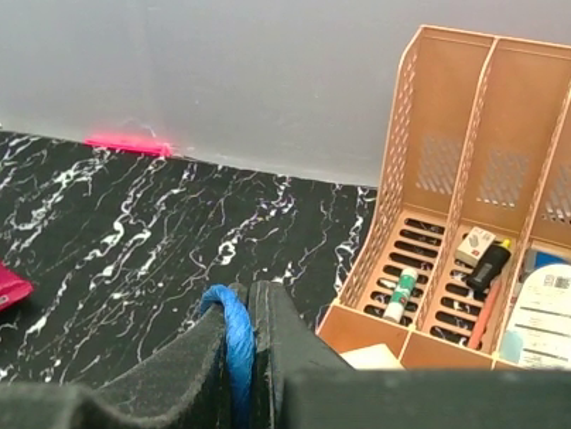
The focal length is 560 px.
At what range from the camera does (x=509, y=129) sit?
631 millimetres

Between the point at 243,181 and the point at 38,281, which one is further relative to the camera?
the point at 243,181

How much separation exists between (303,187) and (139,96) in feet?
0.993

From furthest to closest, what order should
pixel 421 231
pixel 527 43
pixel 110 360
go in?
pixel 421 231 > pixel 110 360 > pixel 527 43

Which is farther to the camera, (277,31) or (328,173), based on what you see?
(328,173)

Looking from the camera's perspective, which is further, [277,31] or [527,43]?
[277,31]

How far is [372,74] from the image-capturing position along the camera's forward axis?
74.5 cm

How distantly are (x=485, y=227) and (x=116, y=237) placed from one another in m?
0.502

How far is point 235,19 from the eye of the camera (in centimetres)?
75.7

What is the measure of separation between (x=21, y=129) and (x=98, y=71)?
0.230 m

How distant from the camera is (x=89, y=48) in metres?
0.861

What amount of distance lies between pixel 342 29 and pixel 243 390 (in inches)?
26.69

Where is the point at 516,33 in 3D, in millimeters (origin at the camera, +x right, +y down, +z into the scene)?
(272, -213, 659)

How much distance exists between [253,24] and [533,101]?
371 millimetres

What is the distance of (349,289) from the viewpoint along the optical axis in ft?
2.030

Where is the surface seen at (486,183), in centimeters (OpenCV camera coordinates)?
(24.9, -3.8, 68.9)

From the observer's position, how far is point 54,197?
0.854m

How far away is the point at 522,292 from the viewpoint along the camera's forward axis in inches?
23.93

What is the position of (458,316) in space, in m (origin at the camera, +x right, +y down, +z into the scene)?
(0.201, 0.118, 0.642)

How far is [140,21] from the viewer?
0.806m

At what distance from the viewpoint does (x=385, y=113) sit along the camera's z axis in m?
0.775

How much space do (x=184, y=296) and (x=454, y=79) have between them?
0.408m

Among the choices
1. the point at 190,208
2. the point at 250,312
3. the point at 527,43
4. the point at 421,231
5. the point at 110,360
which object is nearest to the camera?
the point at 250,312
